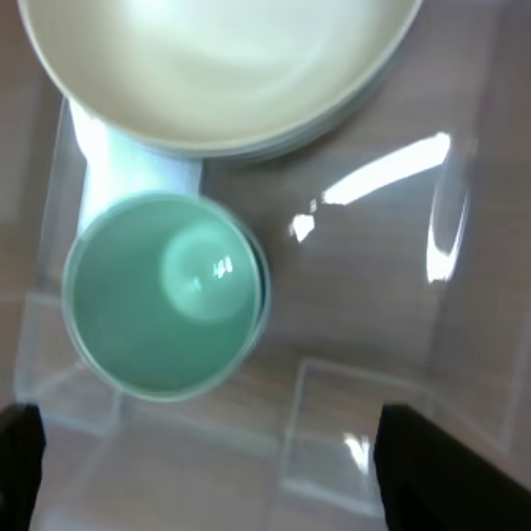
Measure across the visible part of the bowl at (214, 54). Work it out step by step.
Actual span ≈ 13.9 cm
Edge pixels: (41, 60), (387, 60)
Apparent span = 387 − 41 = 346 px
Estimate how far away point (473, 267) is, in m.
0.27
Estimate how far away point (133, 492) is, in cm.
31.6
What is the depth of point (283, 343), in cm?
29.1
